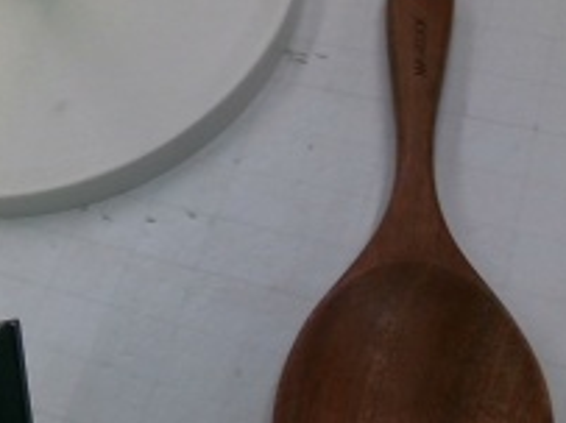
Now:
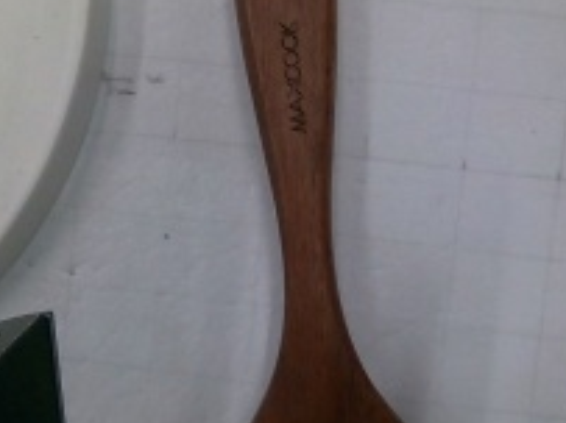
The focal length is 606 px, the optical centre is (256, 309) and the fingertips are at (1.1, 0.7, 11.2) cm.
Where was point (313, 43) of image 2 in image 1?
[435, 30]
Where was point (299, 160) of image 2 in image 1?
[417, 91]
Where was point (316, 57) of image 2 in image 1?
[436, 38]
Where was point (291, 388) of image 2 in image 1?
[390, 230]
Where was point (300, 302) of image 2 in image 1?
[407, 175]
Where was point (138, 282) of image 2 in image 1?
[283, 173]
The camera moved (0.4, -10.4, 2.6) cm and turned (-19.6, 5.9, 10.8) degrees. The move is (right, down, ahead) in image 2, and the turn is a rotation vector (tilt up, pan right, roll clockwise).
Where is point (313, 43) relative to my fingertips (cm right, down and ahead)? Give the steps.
Match in image 1: (435, 30)
Lens distortion: small
Without the rotation = (435, 30) rotated by (19.6, -5.9, -10.8) degrees = (317, -304)
Disparity in y = -304 - 43 = -347 px
Pixels from centre = -304 - 309 = -613 px
Depth = (focal length * move down - pixels from centre * move ahead) / disparity = (606 * (-10.4) - (-613) * 2.6) / (-347) = (-6302.4 - (-1593.8)) / (-347) = -4708.6 / (-347) = 13.6 cm
Right of the camera = (x - centre x) * depth / focal length = (313 - 256) * 13.6 / 606 = 1.3 cm
Down from the camera = (y - centre y) * depth / focal length = (43 - 309) * 13.6 / 606 = -6.0 cm
From the fingertips = (right, down, depth) - fingertips = (1.3, -6.0, 13.6) - (1.1, 0.7, 11.2) = (0.2, -6.7, 2.4) cm
Would the fingertips close on that exact spot? no
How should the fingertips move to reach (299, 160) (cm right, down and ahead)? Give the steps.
Match in image 1: (417, 91)
Lens distortion: small
Without the rotation = (417, 91) rotated by (19.6, -5.9, -10.8) degrees = (305, -208)
Disparity in y = -208 - 160 = -368 px
Pixels from centre = -208 - 309 = -517 px
Depth = (focal length * move down - pixels from centre * move ahead) / disparity = (606 * (-10.4) - (-517) * 2.6) / (-368) = (-6302.4 - (-1344.2)) / (-368) = -4958.2 / (-368) = 13.5 cm
Right of the camera = (x - centre x) * depth / focal length = (299 - 256) * 13.5 / 606 = 1.0 cm
Down from the camera = (y - centre y) * depth / focal length = (160 - 309) * 13.5 / 606 = -3.3 cm
From the fingertips = (right, down, depth) - fingertips = (1.0, -3.3, 13.5) - (1.1, 0.7, 11.2) = (-0.1, -4.0, 2.3) cm
Would the fingertips close on that exact spot? no
